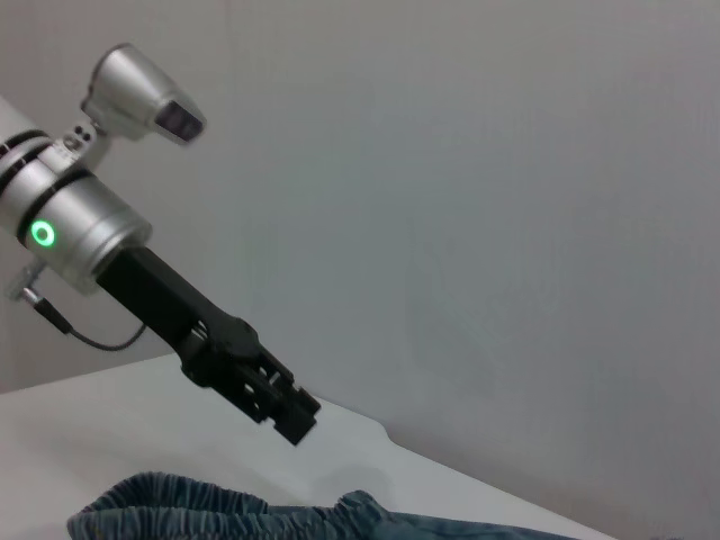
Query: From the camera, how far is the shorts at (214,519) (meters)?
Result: 0.422 m
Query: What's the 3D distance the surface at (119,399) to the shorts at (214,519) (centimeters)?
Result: 37.8 cm
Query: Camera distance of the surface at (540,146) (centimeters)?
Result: 48.8 cm
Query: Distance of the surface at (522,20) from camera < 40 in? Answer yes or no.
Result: yes
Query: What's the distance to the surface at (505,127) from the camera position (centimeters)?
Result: 50.6 cm
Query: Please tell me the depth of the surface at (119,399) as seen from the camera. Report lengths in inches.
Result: 29.7 in
